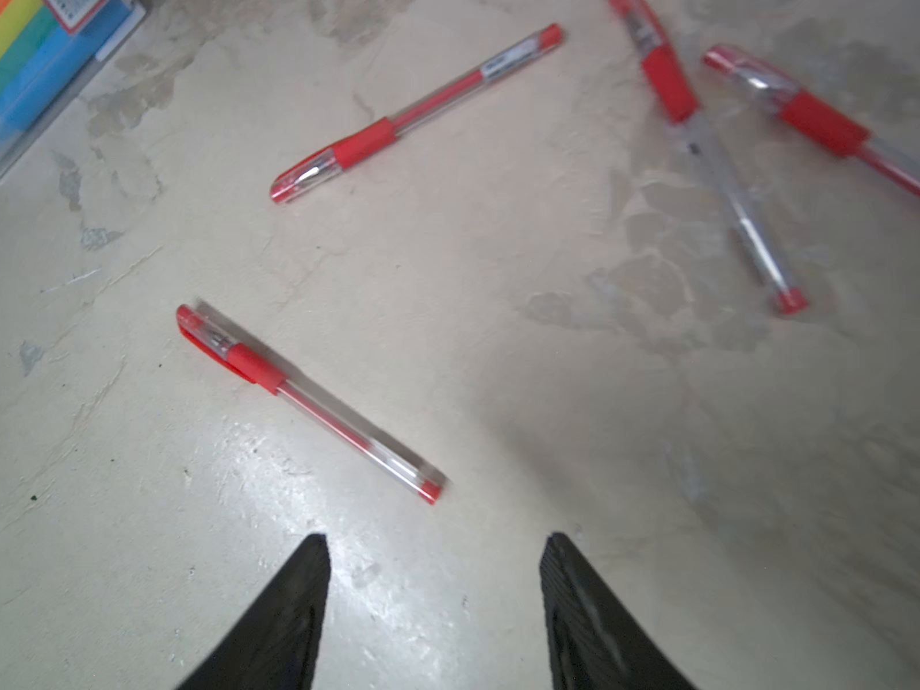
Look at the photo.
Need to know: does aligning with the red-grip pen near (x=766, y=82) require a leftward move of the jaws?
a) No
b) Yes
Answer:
a)
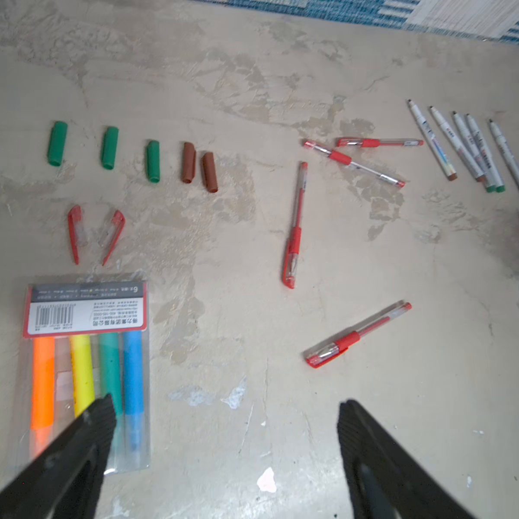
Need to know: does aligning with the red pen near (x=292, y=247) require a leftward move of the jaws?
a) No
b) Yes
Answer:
a)
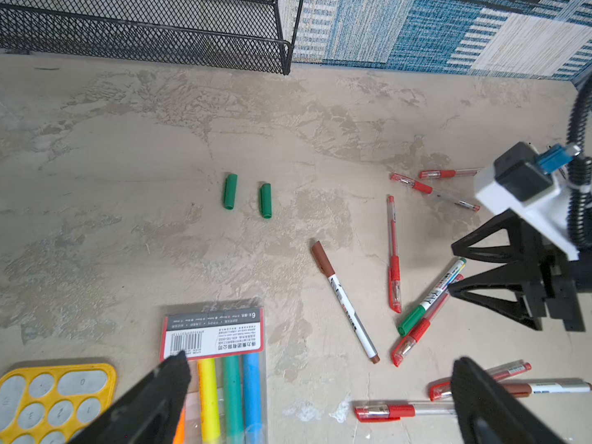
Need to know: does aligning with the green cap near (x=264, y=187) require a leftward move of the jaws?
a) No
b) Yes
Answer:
b)
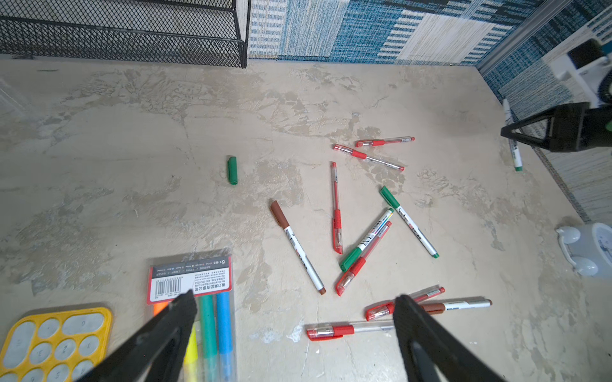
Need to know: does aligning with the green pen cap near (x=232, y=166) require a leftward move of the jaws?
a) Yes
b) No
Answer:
a)
